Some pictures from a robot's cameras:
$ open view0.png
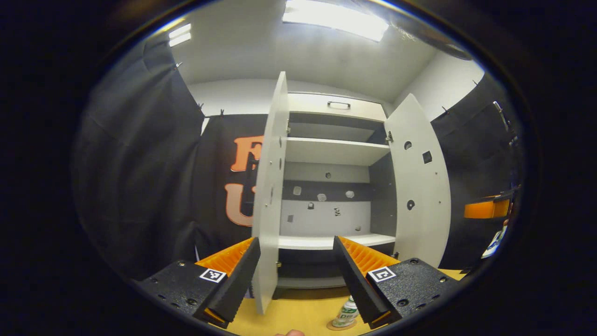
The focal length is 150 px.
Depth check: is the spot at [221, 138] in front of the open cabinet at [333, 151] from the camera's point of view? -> no
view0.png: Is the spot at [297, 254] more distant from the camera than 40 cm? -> yes
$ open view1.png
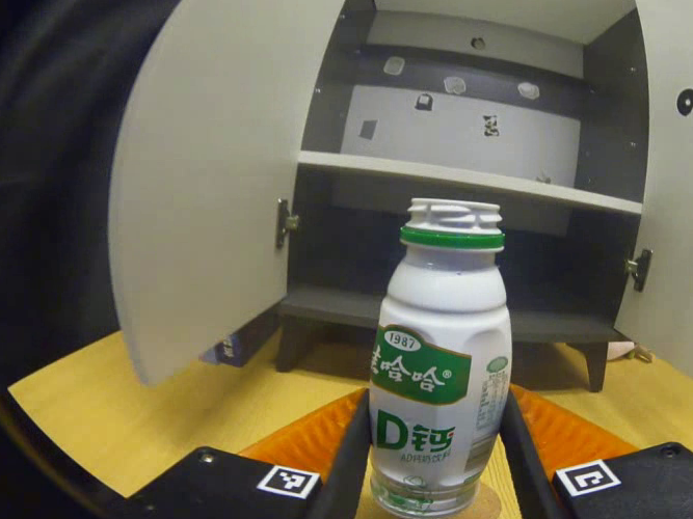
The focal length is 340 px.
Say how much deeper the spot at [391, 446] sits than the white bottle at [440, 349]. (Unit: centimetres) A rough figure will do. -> 2
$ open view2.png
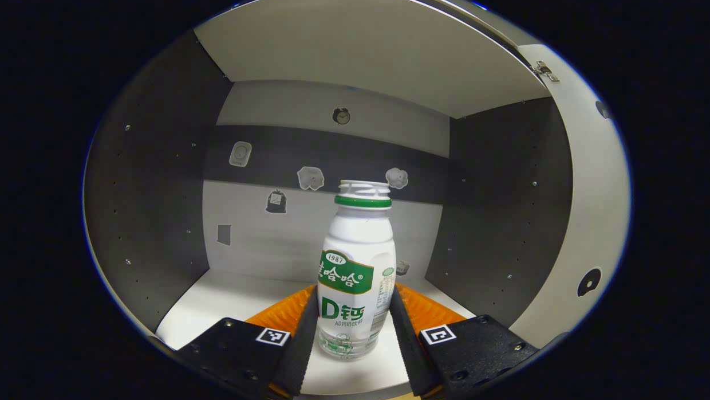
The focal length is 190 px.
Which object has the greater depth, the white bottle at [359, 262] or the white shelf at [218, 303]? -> white shelf
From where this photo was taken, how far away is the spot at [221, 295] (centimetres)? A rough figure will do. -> 21
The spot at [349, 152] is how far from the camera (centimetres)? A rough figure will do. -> 32
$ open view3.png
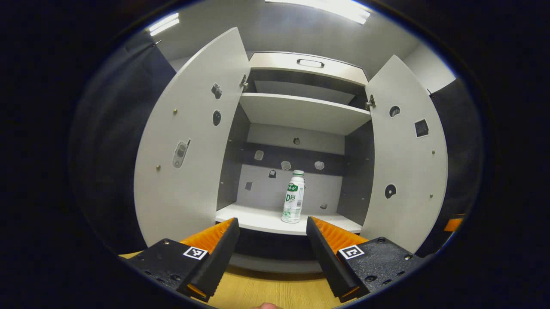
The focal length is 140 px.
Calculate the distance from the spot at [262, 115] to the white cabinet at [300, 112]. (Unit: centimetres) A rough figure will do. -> 18
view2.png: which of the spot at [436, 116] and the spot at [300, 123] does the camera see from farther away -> spot at [436, 116]
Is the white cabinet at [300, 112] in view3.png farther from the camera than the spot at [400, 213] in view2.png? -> yes
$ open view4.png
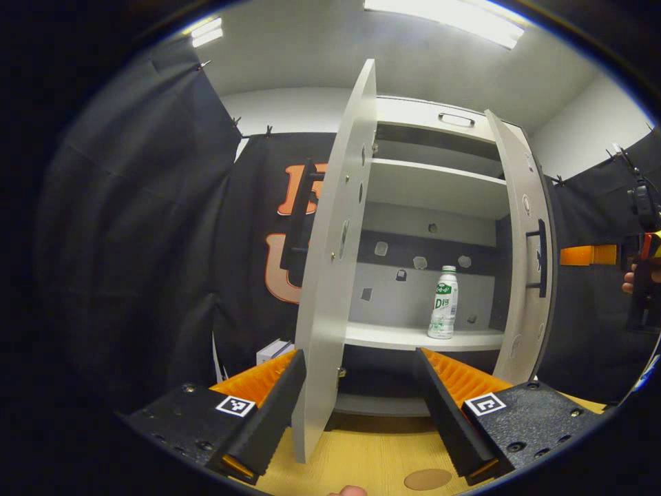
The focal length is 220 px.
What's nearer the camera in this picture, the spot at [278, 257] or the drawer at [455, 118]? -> drawer at [455, 118]
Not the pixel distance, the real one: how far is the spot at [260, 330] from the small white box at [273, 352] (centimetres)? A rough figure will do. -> 52
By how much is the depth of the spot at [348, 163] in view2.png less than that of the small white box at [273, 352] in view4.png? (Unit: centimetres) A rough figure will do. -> 15
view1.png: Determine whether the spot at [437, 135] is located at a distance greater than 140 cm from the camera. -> no
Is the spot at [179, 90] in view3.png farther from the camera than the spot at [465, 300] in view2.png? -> no
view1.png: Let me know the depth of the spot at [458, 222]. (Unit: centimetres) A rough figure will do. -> 9
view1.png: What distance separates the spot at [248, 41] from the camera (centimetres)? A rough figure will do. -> 21
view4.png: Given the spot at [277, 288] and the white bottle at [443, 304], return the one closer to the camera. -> white bottle at [443, 304]
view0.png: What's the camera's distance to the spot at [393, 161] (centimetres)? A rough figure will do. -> 56
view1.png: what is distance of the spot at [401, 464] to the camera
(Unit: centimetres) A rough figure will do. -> 11
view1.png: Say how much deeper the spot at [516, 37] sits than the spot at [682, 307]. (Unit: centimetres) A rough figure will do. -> 28
